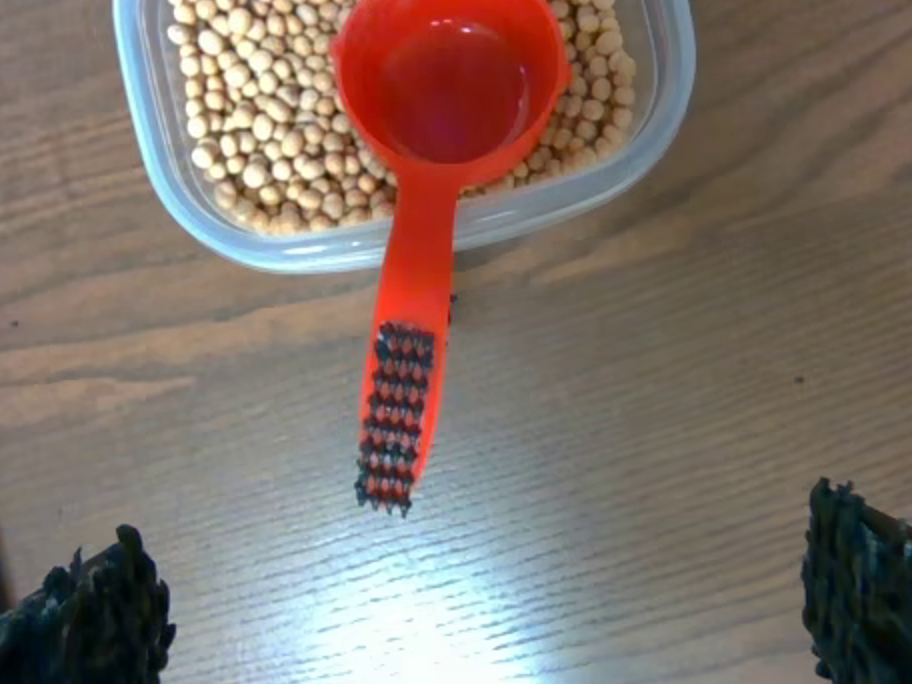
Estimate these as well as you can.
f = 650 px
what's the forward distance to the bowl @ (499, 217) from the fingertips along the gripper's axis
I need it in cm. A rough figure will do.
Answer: 11cm forward.
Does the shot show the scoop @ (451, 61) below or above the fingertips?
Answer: Above.
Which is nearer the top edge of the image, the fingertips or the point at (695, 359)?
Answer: The point at (695, 359).
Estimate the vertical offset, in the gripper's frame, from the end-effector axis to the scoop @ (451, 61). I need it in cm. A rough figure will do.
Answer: 7cm up.
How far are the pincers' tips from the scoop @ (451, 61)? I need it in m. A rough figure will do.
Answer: 0.17m.
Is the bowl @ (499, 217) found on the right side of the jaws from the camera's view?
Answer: Yes.
